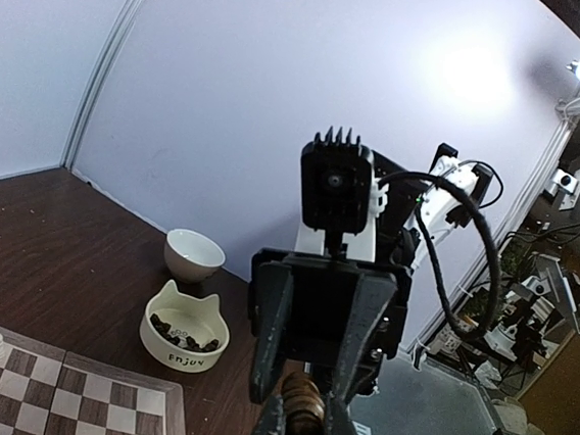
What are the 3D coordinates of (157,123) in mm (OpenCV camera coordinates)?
(-308, -221, 742)

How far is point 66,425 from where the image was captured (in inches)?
9.18

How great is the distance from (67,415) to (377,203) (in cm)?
34.1

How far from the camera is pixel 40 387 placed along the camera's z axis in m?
0.25

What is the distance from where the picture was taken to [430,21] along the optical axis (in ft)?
2.03

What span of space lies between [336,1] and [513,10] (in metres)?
0.41

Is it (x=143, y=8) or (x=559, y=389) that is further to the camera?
(x=559, y=389)

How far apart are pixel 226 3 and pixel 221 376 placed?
73.9 cm

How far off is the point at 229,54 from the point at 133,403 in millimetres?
676

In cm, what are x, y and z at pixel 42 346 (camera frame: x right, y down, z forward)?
(-27.3, 13.7, 29.1)

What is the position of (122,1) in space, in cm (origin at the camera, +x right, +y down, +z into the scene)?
(-40.0, -51.4, 64.2)

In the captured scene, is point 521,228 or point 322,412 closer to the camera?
point 322,412

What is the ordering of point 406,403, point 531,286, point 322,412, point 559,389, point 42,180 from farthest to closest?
1. point 559,389
2. point 531,286
3. point 42,180
4. point 406,403
5. point 322,412

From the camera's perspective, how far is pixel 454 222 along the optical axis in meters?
0.49

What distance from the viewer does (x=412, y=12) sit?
62.0cm

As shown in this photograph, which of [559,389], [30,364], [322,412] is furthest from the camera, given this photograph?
[559,389]

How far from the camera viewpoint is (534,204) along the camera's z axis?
0.69 metres

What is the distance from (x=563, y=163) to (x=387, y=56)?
0.50 metres

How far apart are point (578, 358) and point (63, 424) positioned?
3.25 m

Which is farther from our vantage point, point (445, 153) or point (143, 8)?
point (143, 8)

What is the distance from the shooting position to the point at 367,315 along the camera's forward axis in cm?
16.4

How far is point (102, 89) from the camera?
739mm

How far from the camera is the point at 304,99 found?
69.4 cm
